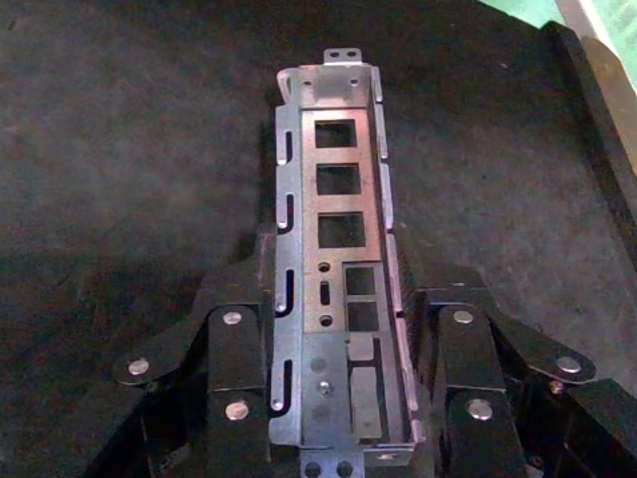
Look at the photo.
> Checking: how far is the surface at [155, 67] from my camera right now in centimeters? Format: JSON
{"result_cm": 18.7}
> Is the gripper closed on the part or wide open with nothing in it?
The gripper looks closed around the lower end of the part.
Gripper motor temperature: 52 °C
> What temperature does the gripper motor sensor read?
The gripper motor temperature reads 52 °C.
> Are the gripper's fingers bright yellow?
No, the gripper's fingers are black.
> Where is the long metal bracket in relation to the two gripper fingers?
The lower end of the metal bracket is between the two gripper fingers.
